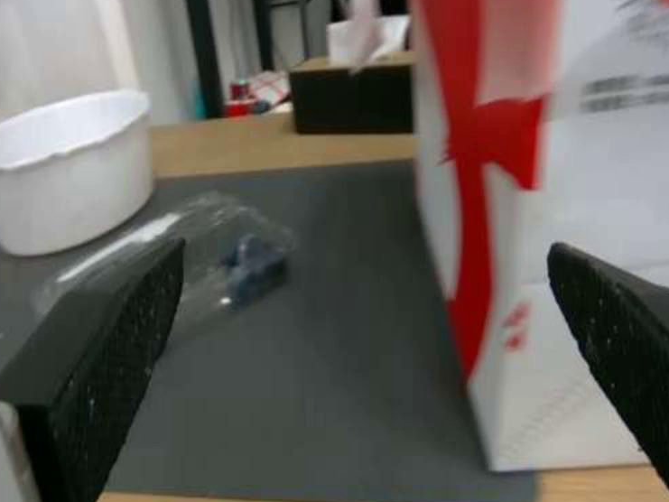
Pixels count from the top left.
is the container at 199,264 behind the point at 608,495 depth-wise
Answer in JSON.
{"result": true}
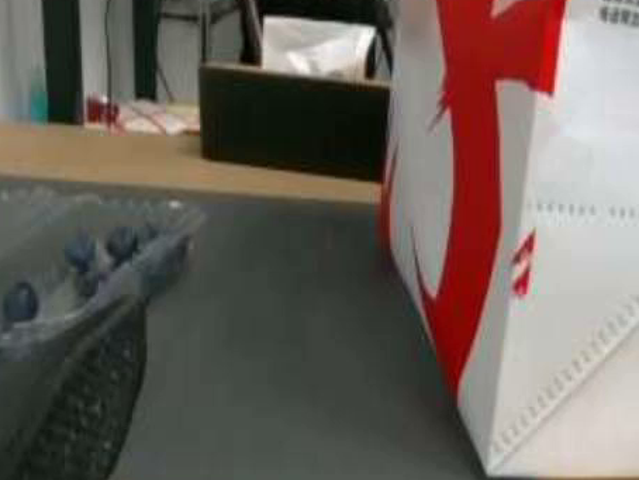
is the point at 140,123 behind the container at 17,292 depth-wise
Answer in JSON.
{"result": true}
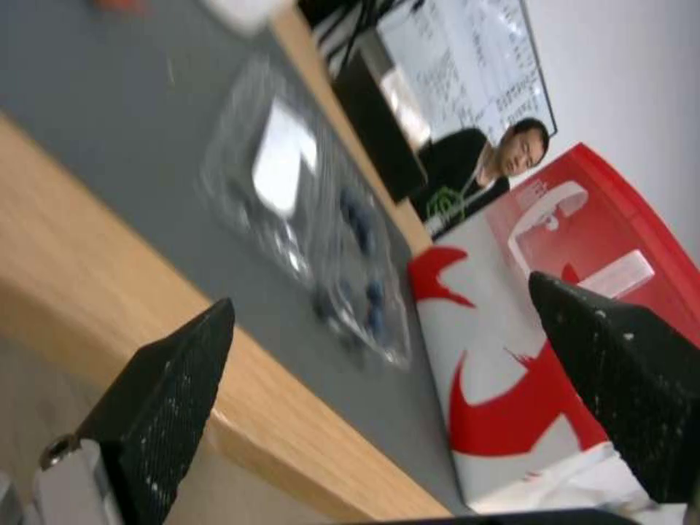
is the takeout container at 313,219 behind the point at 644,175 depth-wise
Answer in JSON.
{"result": false}
